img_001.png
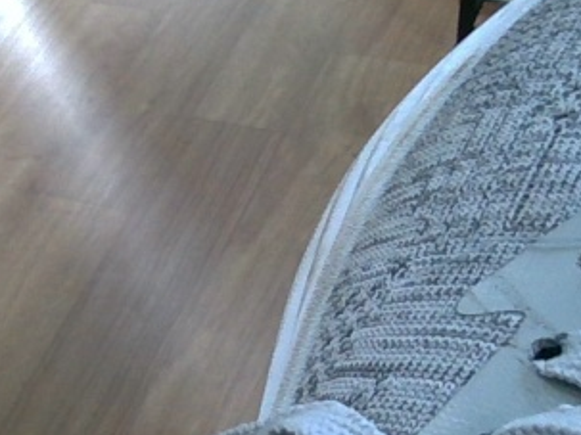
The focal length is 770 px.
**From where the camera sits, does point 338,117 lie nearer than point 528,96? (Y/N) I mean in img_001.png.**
N.

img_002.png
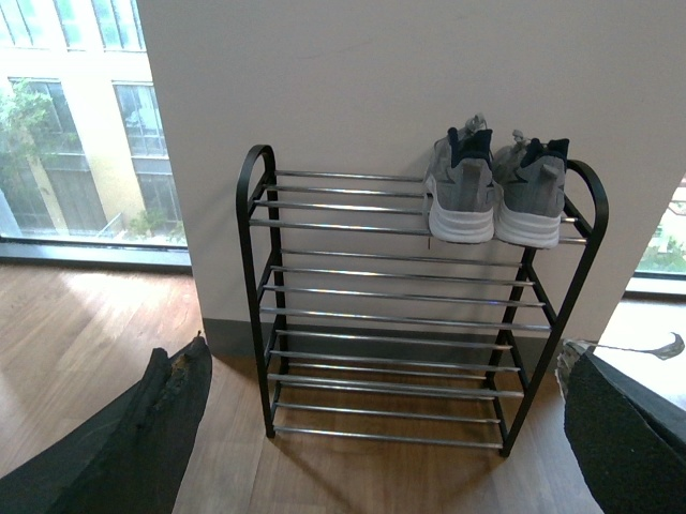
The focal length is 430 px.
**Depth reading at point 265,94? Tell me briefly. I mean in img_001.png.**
85.6 cm or so.

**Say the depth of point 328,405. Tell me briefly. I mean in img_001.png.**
It's about 8.1 cm away.

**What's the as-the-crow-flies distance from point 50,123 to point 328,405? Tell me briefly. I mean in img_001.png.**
About 84.1 cm apart.

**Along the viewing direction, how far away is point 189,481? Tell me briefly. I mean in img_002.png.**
75.4 cm from the camera.

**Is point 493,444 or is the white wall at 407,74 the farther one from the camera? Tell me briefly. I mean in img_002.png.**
Farther: point 493,444

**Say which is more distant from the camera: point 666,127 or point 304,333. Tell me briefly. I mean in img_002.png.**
Probably point 304,333.

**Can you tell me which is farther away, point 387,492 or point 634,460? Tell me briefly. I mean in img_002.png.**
Point 387,492 is the farther one.

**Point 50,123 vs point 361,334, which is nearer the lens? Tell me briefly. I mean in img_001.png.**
Point 361,334, by the look of it.

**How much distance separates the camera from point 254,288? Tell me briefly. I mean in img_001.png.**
Somewhere near 68.8 cm.

